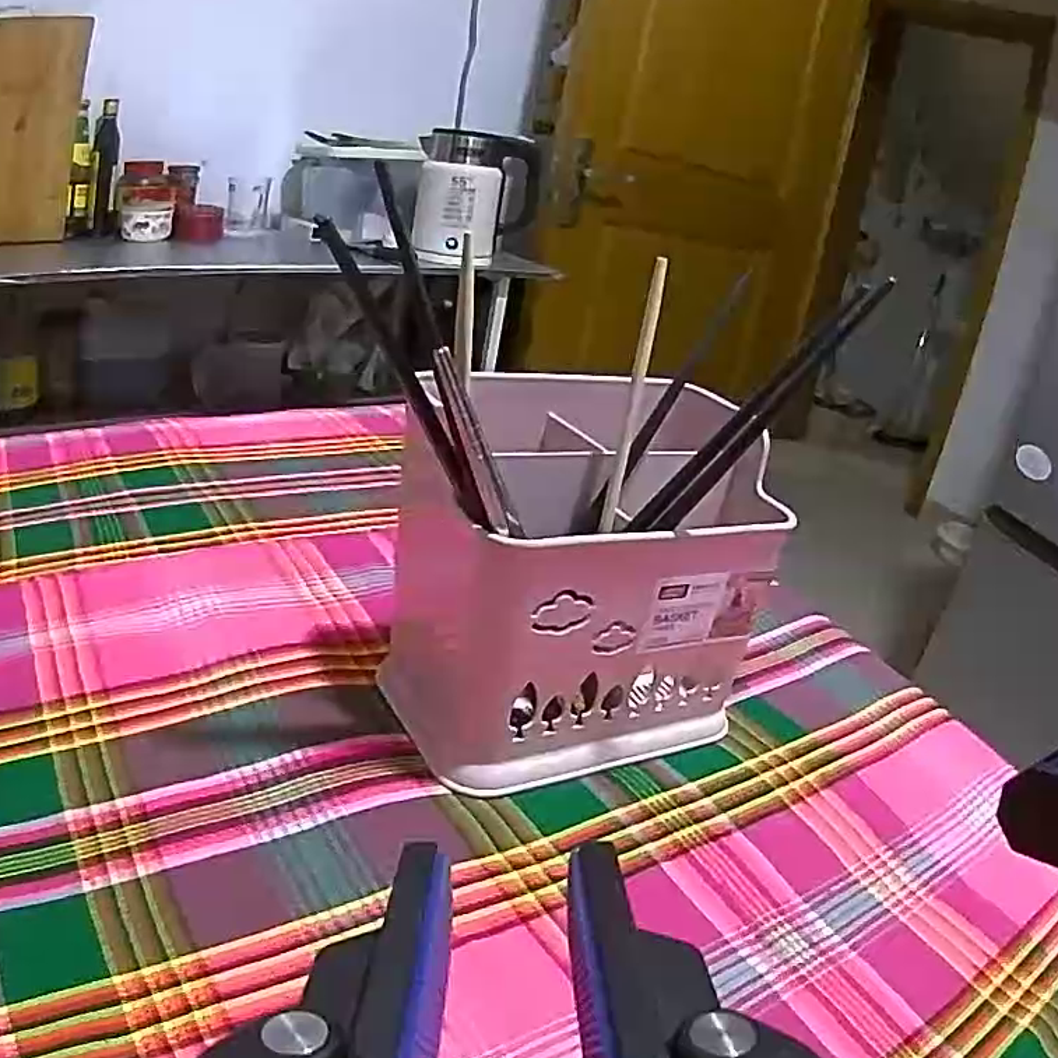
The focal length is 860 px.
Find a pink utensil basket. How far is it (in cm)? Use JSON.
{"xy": [545, 656], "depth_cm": 31.6}
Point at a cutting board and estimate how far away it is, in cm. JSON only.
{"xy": [3, 81], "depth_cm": 106.8}
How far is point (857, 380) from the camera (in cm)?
352.9
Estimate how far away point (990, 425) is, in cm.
269.5
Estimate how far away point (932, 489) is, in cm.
296.4
